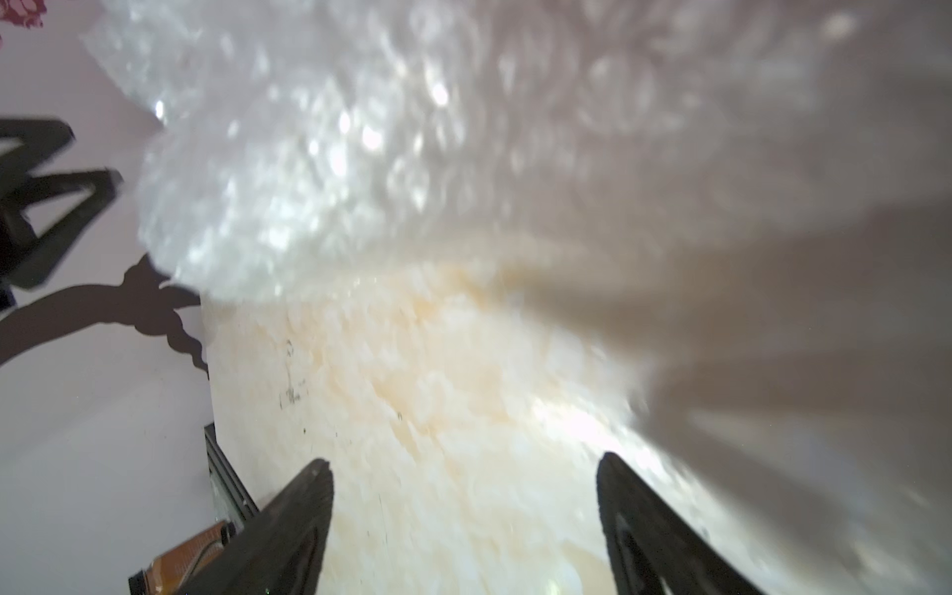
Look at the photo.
how far do my fingers have to go to hit the bubble wrap at (672, 129), each way
A) left by 0.056 m, down by 0.083 m and forward by 0.037 m
B) right by 0.056 m, up by 0.083 m and forward by 0.037 m
C) right by 0.056 m, down by 0.083 m and forward by 0.037 m
D) left by 0.056 m, up by 0.083 m and forward by 0.037 m
-> B
